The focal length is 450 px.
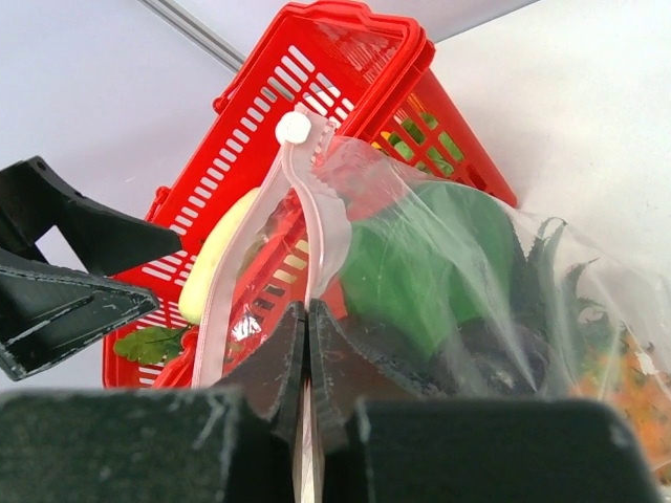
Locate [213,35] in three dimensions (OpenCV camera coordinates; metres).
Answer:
(-0.246, -0.433, 0.889)

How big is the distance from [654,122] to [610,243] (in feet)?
0.40

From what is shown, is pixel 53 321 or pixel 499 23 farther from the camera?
pixel 499 23

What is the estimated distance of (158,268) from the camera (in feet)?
2.01

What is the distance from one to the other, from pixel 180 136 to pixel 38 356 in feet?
2.34

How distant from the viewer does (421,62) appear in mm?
315

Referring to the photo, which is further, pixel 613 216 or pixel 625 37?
pixel 625 37

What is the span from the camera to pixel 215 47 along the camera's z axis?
0.90m

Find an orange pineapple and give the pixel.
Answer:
(649,388)

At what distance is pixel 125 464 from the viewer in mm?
29

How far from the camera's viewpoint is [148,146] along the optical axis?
83.6 cm

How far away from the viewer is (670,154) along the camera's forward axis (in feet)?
1.30

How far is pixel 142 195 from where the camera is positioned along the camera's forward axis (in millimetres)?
832

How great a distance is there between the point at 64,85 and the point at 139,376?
22.18 inches

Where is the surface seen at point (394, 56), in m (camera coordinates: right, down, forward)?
(0.039, -0.133, 0.309)

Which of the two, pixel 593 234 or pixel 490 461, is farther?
pixel 593 234

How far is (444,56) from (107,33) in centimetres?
58.6

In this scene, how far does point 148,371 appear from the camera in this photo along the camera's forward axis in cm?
47.9
